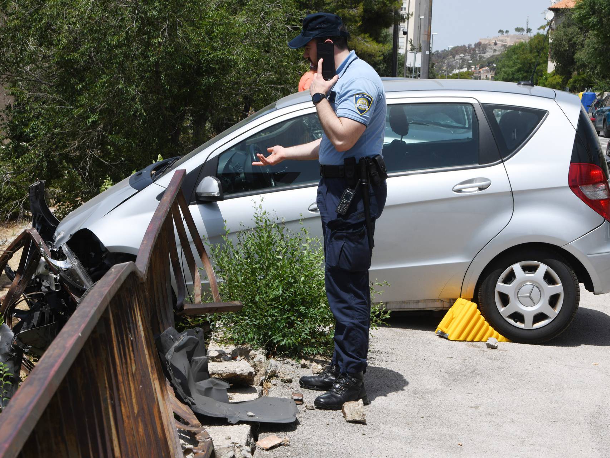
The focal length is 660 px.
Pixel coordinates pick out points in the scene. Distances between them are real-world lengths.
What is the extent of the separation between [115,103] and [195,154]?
5393mm

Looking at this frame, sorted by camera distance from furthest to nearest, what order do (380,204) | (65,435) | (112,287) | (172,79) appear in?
(172,79)
(380,204)
(112,287)
(65,435)

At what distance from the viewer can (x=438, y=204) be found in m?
4.93

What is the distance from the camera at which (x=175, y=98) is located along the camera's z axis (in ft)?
34.6

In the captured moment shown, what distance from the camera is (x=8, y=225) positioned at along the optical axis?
459 inches

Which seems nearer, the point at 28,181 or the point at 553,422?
the point at 553,422

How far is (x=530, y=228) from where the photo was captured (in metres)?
4.91

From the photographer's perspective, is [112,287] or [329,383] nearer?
[112,287]

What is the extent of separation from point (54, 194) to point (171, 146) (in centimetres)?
206

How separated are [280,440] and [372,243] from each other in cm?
113

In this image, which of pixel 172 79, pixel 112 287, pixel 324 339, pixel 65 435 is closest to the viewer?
pixel 65 435

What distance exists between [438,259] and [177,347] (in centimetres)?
255

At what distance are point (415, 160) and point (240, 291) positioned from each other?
1.75 m

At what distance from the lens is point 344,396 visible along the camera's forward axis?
12.2ft

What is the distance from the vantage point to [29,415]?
3.97 feet

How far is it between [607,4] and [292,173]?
156 ft

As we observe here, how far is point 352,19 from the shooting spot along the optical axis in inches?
1024

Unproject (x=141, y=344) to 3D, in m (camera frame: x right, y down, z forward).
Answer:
(-0.57, 0.40, 2.29)

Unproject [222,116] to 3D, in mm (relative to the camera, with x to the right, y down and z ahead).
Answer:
(-1350, -1828, 10813)

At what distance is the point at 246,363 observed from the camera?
3.81 metres

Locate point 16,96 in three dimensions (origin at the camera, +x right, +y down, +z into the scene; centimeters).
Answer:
(-456, -209, 1051)

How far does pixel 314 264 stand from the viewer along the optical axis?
432cm

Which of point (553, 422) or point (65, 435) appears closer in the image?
point (65, 435)
